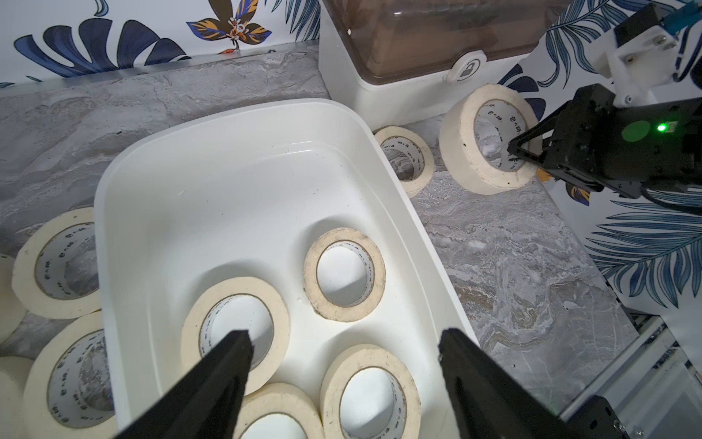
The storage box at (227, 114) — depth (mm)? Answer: approx. 310 millimetres
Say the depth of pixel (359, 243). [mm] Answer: approx. 340 millimetres
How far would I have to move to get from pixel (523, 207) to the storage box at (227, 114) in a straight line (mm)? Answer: approx. 513 millimetres
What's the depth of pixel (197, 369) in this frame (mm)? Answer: approx. 74 millimetres
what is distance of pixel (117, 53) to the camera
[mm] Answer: approx. 400 millimetres
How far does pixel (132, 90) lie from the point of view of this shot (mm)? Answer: approx. 391 millimetres
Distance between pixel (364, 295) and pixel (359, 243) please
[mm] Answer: approx. 66 millimetres
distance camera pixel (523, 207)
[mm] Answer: approx. 456 millimetres
